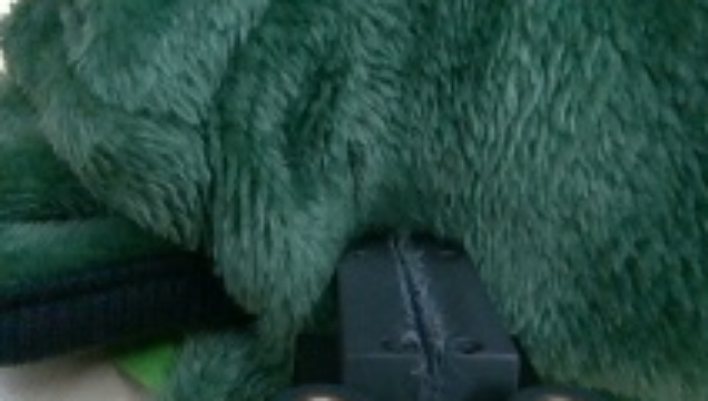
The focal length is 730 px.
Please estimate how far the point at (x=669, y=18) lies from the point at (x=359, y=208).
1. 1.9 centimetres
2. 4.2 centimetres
2
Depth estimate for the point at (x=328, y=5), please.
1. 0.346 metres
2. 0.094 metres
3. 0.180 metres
2
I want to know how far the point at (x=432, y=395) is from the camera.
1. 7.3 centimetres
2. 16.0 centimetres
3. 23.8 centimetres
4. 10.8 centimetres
1
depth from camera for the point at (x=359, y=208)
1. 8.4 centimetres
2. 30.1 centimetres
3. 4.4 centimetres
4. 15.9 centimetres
1
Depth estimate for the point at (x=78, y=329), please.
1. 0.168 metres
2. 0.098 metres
2
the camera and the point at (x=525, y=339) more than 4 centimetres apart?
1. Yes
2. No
1
